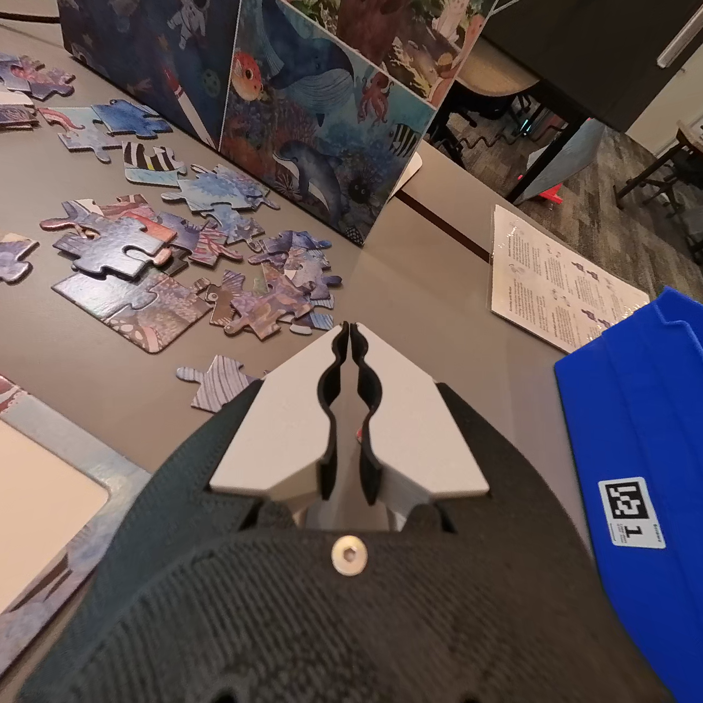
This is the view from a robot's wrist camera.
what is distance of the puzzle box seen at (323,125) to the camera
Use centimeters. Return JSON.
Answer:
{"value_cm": 22.7}
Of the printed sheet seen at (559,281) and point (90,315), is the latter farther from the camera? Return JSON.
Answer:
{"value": false}
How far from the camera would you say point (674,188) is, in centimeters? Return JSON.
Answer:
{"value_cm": 387.6}
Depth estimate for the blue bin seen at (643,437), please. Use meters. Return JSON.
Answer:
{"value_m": 0.198}
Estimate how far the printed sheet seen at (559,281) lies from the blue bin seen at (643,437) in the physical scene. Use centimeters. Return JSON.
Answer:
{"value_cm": 24.3}
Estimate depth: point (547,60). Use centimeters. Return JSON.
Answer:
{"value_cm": 19.7}
